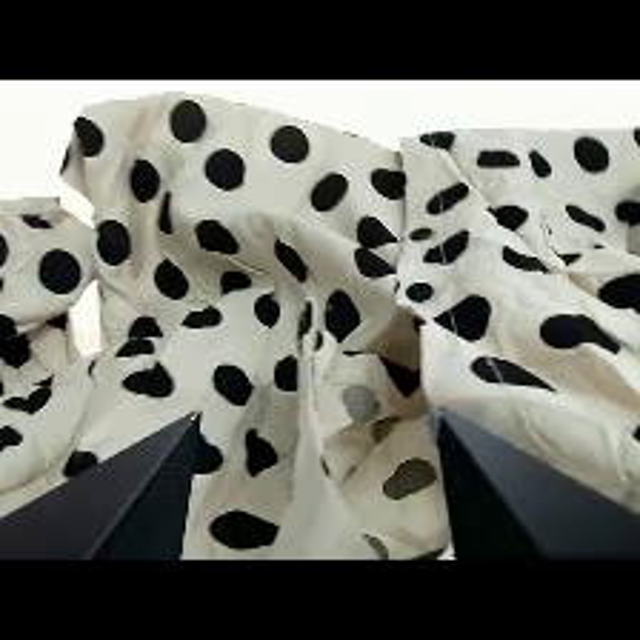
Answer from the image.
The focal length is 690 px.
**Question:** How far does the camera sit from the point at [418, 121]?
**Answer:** 18.0 in

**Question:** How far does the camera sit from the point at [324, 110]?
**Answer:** 17.8 in

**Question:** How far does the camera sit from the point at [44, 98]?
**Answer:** 17.0 in

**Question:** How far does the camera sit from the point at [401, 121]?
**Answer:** 18.0 in

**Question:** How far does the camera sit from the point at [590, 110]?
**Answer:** 18.3 in

